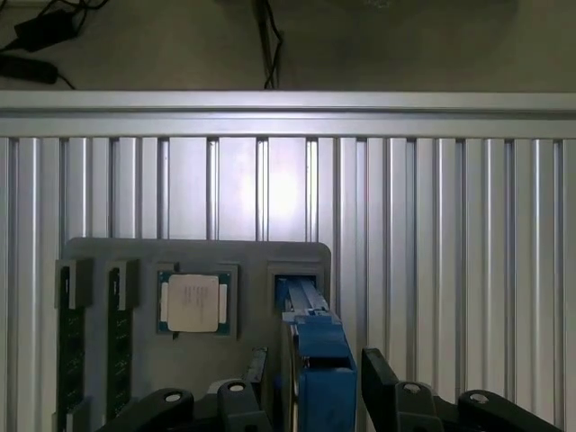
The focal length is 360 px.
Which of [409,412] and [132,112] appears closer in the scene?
[409,412]

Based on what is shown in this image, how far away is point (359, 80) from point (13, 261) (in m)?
1.06

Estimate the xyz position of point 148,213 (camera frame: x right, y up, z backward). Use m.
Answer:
(-0.111, 0.005, -0.280)

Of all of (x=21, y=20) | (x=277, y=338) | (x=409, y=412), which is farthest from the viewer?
(x=21, y=20)

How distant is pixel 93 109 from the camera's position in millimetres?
280

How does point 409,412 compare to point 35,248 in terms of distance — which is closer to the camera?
point 409,412

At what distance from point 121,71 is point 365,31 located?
0.79 metres

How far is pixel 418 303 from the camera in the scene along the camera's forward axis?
0.28 metres

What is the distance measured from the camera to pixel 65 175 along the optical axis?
0.28 metres

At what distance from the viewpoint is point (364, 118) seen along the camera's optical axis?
0.940 feet

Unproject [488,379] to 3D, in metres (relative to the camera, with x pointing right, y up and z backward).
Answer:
(0.161, -0.127, -0.280)

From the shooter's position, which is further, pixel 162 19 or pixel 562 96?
pixel 162 19

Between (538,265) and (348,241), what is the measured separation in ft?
0.51

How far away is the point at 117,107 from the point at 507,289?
0.34 metres

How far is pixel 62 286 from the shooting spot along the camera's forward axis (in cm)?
24.3

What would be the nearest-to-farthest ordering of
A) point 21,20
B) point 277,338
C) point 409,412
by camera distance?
point 409,412
point 277,338
point 21,20

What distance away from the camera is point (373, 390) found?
11.8 cm

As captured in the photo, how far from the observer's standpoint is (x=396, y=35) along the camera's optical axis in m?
1.13

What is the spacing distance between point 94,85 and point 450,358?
1.24 meters

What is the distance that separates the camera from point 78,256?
0.27 metres

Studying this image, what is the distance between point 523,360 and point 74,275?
34.8 cm

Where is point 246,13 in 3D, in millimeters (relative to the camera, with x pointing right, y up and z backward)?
(-132, 662, -1122)

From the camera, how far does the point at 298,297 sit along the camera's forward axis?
187 millimetres
